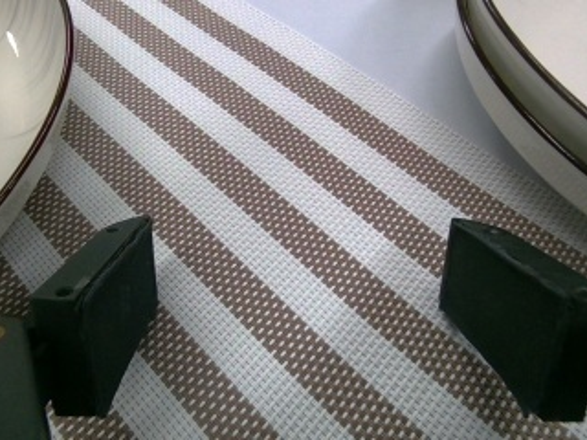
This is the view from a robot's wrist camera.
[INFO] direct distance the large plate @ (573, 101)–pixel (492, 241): 4 cm
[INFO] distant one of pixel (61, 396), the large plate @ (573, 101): The large plate @ (573, 101)
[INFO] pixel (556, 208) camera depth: 12 cm
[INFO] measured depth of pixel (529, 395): 7 cm
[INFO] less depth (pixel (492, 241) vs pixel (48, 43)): Pixel (492, 241)
